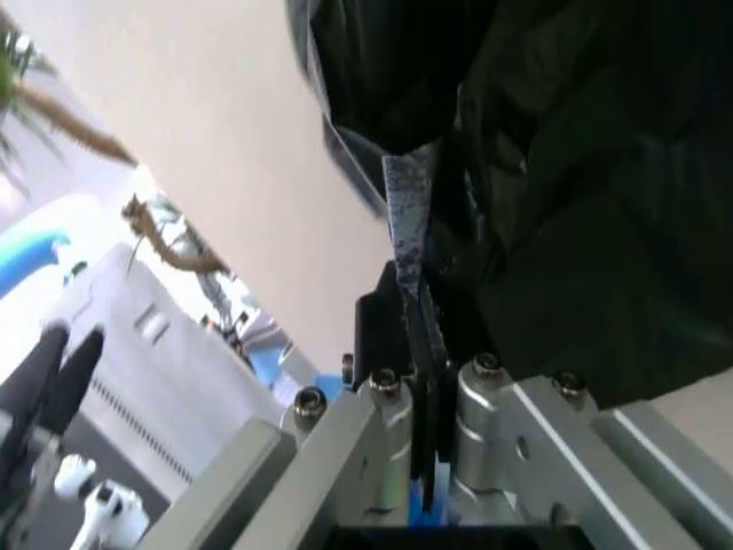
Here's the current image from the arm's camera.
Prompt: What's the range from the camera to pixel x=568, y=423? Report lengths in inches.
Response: 2.8 in

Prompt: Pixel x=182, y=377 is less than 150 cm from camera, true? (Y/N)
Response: Y

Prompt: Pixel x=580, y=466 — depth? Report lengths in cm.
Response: 6.3 cm

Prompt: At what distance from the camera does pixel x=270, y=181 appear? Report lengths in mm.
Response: 496 mm

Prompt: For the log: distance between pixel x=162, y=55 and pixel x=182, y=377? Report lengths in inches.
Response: 34.6 in

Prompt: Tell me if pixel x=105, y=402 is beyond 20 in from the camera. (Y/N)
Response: Y

